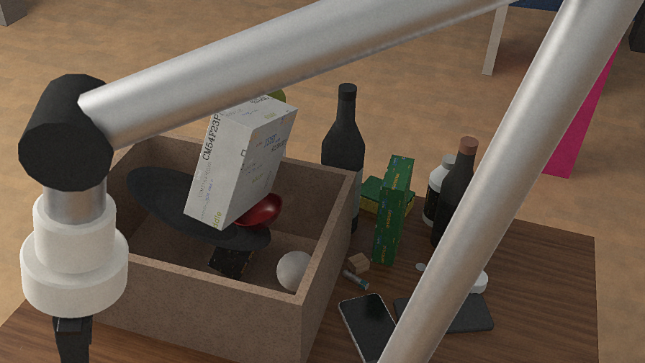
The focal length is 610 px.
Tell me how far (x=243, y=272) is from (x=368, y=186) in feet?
1.016

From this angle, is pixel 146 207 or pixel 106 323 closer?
pixel 146 207

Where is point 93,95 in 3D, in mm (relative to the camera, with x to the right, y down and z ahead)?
(-157, -59, 415)

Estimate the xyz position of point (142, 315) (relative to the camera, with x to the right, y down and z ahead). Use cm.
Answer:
(-27.2, 20.2, 92.0)

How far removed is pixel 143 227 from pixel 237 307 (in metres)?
0.379

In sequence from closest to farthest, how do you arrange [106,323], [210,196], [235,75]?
[235,75], [210,196], [106,323]

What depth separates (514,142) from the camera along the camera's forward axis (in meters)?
0.462

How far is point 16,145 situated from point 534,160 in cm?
236.8

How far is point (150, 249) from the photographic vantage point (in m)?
1.093

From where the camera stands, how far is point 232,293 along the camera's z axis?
2.699 feet

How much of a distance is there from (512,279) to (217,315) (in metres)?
0.529

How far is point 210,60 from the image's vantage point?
398 mm

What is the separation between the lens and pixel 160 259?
1.075 meters

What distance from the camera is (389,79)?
2913mm

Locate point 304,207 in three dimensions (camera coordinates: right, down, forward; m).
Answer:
(-0.032, 0.047, 1.087)

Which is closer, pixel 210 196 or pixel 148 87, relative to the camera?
pixel 148 87

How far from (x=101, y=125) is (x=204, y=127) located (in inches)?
85.28

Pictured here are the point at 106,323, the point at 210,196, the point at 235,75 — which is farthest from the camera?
the point at 106,323

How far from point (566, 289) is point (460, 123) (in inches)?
64.85

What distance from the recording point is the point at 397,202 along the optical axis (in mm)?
995

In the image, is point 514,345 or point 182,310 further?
point 514,345

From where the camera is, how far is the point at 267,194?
1039 mm

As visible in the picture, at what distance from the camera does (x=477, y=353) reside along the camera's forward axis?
0.951 m
